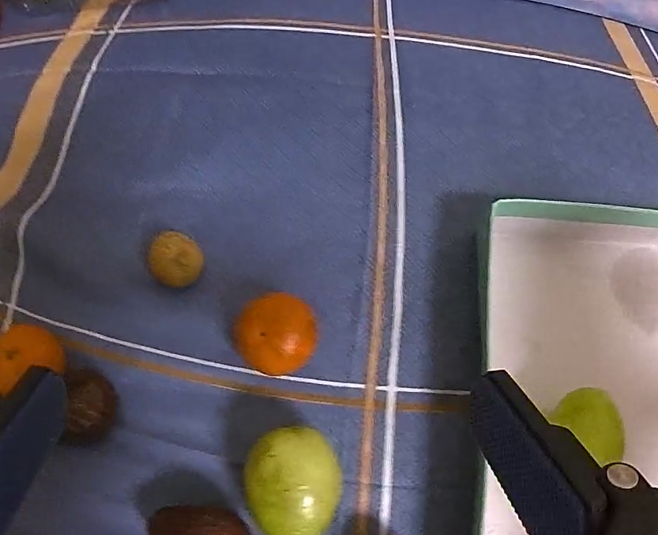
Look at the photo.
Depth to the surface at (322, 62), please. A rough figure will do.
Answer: about 29 centimeters
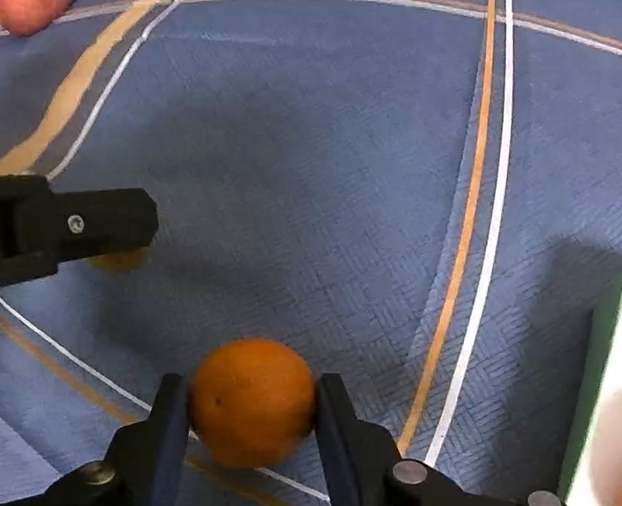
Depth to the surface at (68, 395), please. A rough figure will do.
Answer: about 15 centimeters
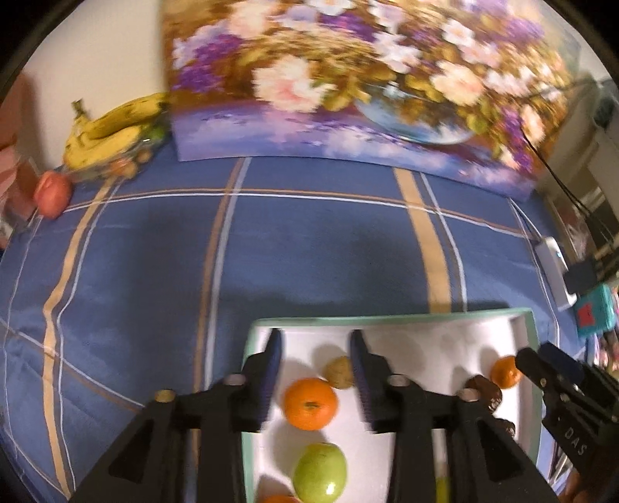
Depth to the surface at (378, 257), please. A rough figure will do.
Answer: about 22 centimeters
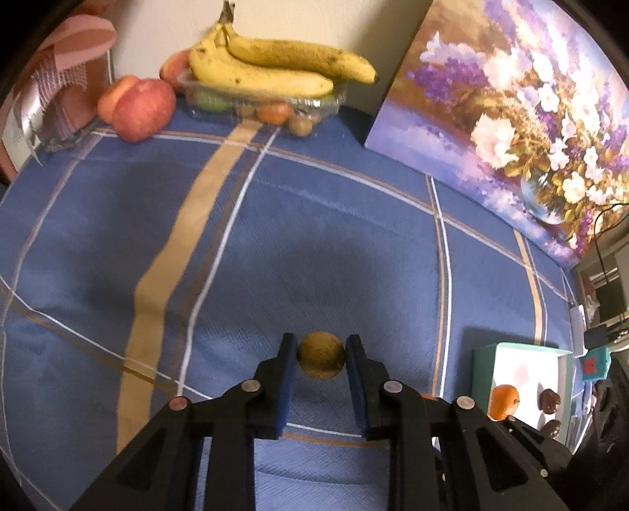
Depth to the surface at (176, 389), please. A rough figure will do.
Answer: about 12 centimeters
